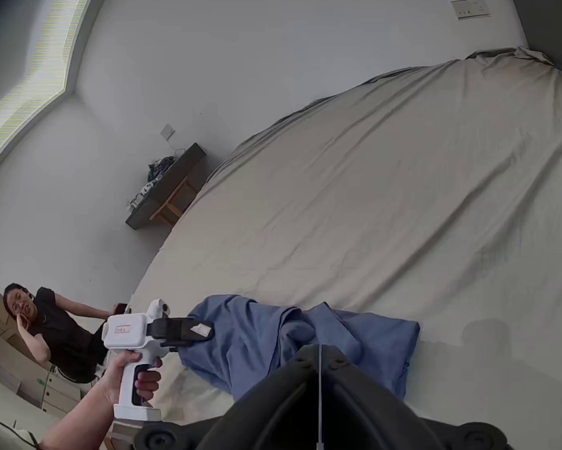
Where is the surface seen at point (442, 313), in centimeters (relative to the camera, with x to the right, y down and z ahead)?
(17.1, 9.2, 18.9)

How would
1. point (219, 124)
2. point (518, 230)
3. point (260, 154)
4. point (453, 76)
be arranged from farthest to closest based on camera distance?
point (219, 124) > point (260, 154) > point (453, 76) > point (518, 230)

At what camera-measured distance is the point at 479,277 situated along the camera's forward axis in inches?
7.24

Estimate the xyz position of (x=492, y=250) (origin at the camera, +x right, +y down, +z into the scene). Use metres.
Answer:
(0.246, 0.023, 0.189)

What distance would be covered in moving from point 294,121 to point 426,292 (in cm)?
114.5

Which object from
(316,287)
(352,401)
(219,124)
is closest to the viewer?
(352,401)

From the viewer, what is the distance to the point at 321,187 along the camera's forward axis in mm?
521

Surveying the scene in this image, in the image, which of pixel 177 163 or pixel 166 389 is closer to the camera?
pixel 166 389

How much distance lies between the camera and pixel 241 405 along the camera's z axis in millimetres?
58

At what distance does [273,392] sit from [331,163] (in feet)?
1.881

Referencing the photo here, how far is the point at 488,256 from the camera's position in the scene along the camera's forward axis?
7.43 inches

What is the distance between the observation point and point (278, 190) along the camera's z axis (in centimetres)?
65.4

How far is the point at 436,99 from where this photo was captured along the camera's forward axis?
0.508 meters

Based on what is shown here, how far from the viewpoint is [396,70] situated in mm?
900

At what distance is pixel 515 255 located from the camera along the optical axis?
0.540ft

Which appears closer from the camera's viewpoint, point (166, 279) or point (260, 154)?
point (166, 279)

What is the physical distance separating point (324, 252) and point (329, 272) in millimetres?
45

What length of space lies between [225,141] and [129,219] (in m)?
1.204

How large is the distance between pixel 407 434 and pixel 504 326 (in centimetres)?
21.2

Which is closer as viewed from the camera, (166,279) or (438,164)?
(438,164)

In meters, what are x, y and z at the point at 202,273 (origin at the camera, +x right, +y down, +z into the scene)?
(-0.222, 0.129, 0.614)

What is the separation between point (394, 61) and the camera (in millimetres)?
876

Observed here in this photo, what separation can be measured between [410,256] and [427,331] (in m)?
0.105
